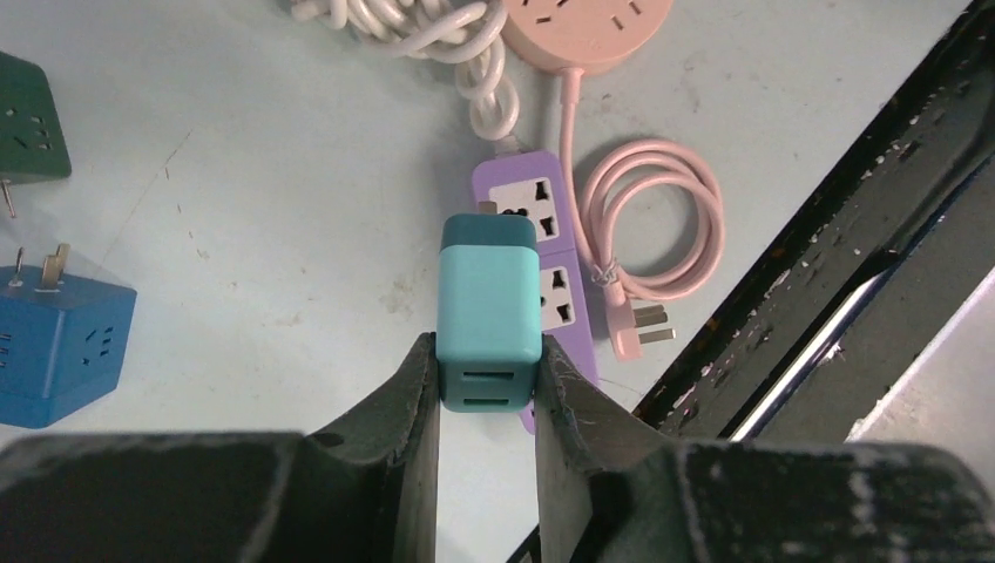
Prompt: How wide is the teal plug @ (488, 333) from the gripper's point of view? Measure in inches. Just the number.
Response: 1.0

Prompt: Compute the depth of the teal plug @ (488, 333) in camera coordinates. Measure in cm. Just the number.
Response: 12.2

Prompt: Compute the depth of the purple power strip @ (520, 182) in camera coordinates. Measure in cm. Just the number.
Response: 27.0

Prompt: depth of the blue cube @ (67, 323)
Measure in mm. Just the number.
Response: 227

